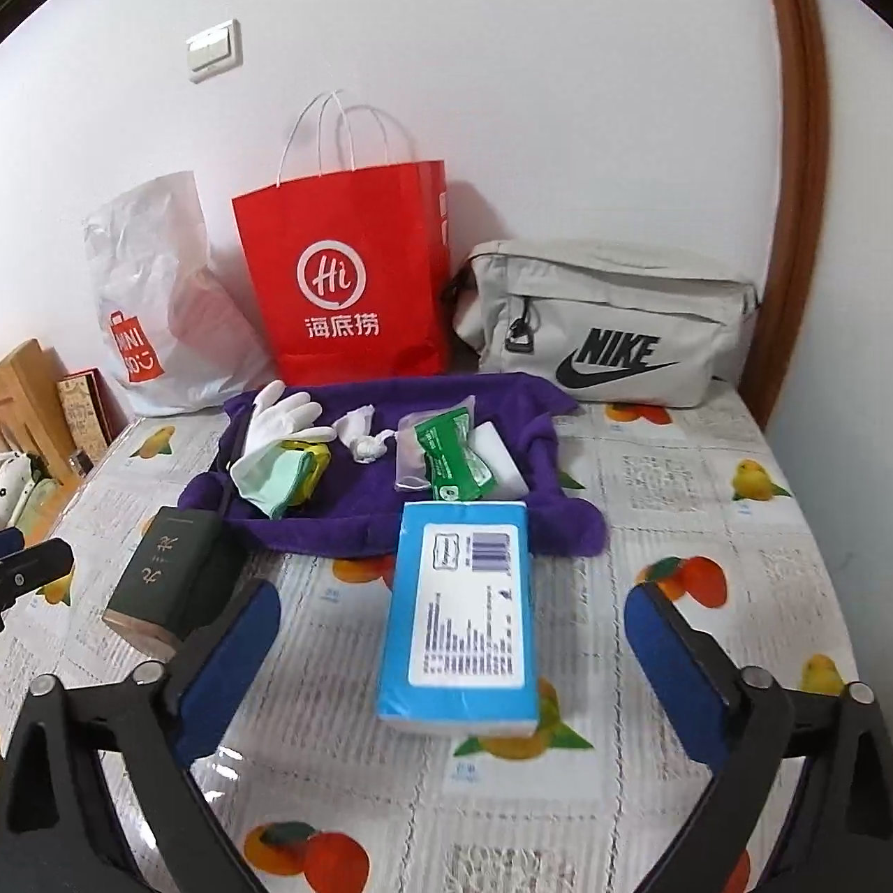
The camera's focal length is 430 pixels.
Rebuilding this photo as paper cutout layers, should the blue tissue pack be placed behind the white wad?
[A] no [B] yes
A
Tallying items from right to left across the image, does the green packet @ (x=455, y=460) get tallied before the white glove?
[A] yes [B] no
A
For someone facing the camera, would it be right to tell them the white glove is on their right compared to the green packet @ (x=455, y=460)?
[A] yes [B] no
A
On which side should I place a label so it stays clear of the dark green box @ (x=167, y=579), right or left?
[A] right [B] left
A
